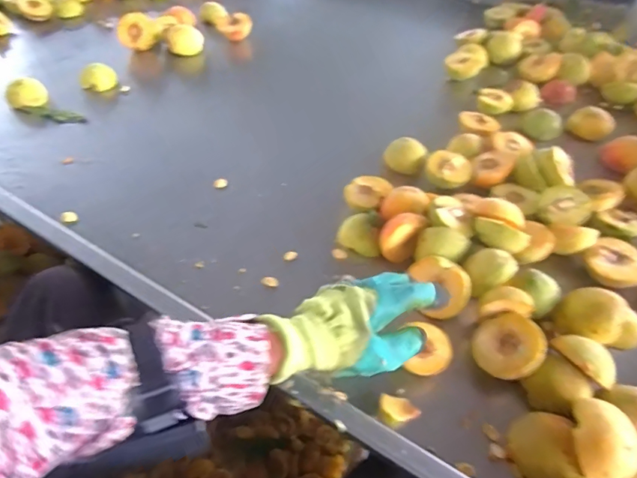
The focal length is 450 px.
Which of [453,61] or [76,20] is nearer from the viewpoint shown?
[453,61]

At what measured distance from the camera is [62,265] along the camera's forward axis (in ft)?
2.71

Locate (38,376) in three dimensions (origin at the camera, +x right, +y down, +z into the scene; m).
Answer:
(-0.168, 0.083, 0.264)

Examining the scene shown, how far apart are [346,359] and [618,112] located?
2.491ft

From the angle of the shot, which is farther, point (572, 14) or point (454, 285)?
point (572, 14)

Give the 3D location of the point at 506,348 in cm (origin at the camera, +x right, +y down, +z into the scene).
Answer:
(18.9, 11.0, 44.4)

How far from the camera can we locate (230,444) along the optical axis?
58.3 cm

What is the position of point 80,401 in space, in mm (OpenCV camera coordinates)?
(-146, 100, 269)

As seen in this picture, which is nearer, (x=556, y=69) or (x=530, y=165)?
(x=530, y=165)

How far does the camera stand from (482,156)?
0.67 m

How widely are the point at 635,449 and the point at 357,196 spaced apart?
38.9cm

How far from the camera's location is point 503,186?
2.036ft

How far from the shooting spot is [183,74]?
2.879 feet

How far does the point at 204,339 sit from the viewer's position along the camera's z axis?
324 millimetres

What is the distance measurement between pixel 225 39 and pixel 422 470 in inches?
35.58

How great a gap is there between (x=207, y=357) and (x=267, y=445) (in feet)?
1.09

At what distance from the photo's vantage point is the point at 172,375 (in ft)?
1.00

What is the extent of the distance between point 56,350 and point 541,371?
16.85 inches

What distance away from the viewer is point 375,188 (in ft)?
2.01

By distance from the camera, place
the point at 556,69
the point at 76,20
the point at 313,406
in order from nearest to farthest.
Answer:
the point at 313,406, the point at 556,69, the point at 76,20

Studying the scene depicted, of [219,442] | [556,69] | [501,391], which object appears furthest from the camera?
[556,69]

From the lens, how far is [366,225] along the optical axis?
57.7 centimetres

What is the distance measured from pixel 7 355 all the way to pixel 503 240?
47.7 centimetres
